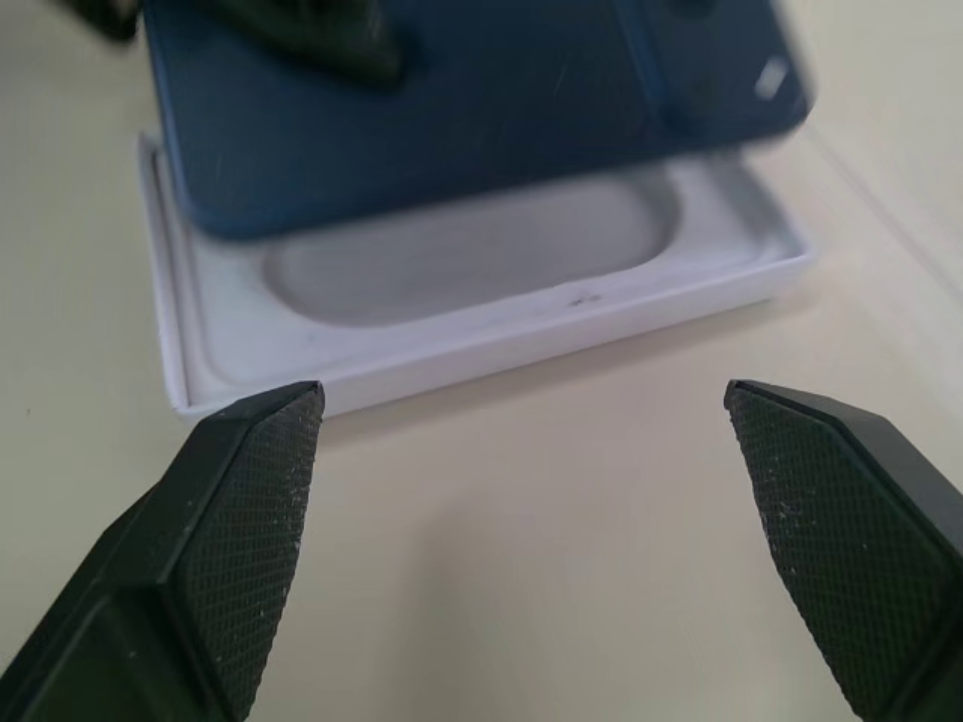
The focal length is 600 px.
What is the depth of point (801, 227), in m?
0.218
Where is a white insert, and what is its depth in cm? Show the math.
Pixel: (413, 301)
Edge pixels: (155, 277), (795, 277)
Apparent size = 795 - 155 = 640 px
Actual size: about 20.7 cm
Depth = focal length * actual size / apparent size = 600 * 20.7 / 640 = 19.4 cm
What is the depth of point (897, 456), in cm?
6.8
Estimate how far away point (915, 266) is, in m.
0.219
